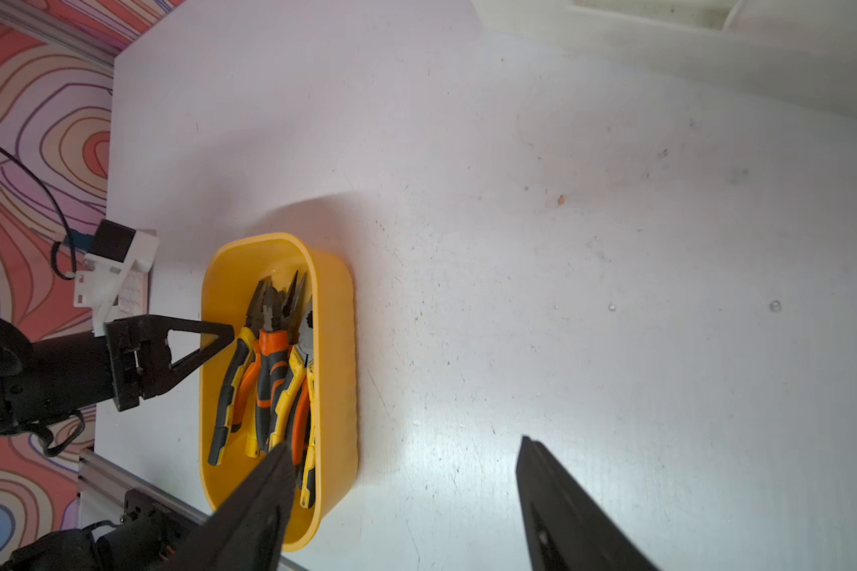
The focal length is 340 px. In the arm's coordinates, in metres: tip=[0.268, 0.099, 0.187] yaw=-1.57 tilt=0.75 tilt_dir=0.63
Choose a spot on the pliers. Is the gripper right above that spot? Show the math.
Pliers: at (243, 355)
Where the gripper would land: (531, 368)
Offset right in the image ≈ -0.283 m
Offset up in the image ≈ -0.005 m (as if seen from straight overhead; perspective puts the point's pixel above the landing spot)
Image right, in the arm's axes = (cos(yaw), sin(yaw)) = (cos(-1.57), sin(-1.57)) = (0.001, -1.000)
Image up, in the arm's axes = (-sin(yaw), cos(yaw)) = (1.000, 0.001)
Move = offset right × image right + offset up × image up = -0.283 × (0.001, -1.000) + (-0.005) × (1.000, 0.001) = (-0.005, 0.283) m
Goal = tip + move = (0.268, 0.099) + (-0.005, 0.283) = (0.263, 0.382) m
Distance to move = √((-0.005)² + 0.283²) = 0.283 m
Lined up (within 0.02 m)? 0.283 ≥ 0.02, so no
